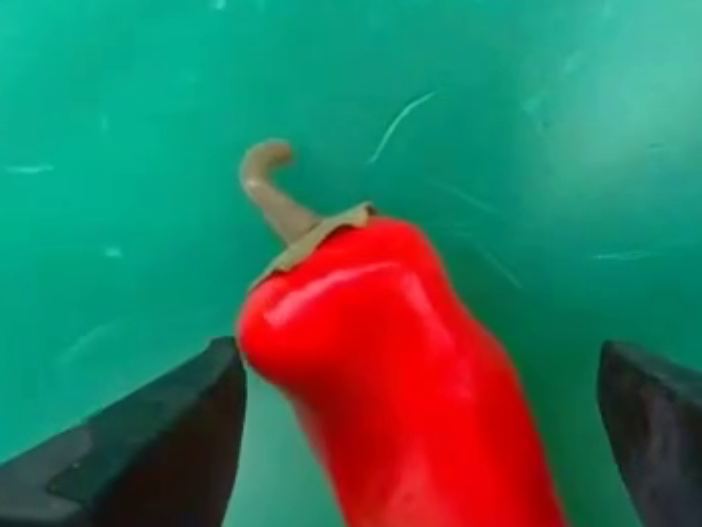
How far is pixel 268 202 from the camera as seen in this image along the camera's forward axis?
0.388 feet

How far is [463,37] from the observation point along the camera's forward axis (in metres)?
0.11

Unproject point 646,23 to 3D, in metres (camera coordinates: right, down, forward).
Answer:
(0.048, -0.039, 0.102)

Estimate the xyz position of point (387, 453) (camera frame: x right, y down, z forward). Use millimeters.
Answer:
(5, 26, 91)

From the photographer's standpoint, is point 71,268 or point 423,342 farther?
point 71,268

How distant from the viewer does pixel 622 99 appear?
10.5 cm

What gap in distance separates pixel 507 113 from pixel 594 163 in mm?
17

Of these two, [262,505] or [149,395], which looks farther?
[262,505]

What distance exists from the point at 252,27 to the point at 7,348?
0.267 ft

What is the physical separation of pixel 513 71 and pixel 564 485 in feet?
0.24

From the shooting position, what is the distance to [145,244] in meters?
0.12

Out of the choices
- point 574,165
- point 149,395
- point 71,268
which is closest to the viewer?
point 149,395

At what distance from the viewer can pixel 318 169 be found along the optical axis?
115 mm

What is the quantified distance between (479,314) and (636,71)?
0.05m

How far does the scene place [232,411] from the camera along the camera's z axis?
0.10m

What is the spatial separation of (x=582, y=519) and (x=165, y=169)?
99mm

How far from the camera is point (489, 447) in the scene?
0.09 m

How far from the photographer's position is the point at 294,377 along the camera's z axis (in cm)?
9.2

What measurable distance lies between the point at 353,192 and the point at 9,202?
6.8 cm

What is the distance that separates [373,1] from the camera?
0.11m

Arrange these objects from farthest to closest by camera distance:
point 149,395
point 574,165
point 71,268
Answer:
point 71,268
point 574,165
point 149,395

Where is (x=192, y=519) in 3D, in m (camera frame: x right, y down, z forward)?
(-0.020, 0.032, 0.083)

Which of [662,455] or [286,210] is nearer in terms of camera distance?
[662,455]
